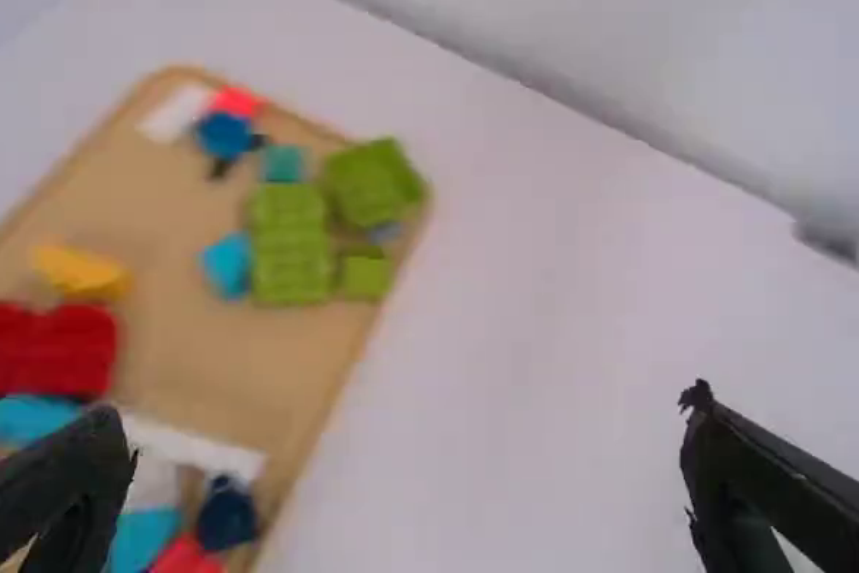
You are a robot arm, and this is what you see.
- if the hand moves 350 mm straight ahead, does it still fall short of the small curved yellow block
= no
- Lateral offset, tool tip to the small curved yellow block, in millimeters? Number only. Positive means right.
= -208
